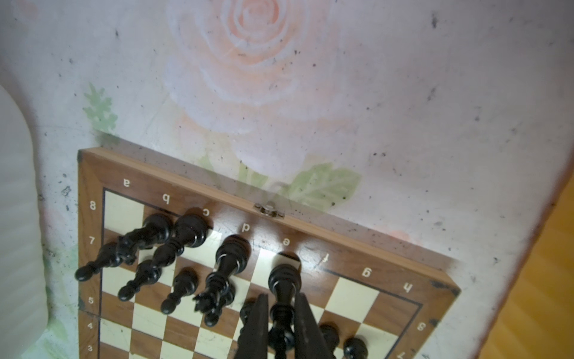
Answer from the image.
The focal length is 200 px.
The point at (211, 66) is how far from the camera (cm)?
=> 11.3 cm.
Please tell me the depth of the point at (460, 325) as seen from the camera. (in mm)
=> 141 mm.
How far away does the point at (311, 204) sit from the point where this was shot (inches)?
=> 5.0 in.
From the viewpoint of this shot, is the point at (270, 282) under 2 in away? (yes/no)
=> No.
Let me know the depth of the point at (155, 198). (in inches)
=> 4.8 in.
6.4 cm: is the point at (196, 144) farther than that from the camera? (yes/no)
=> Yes.
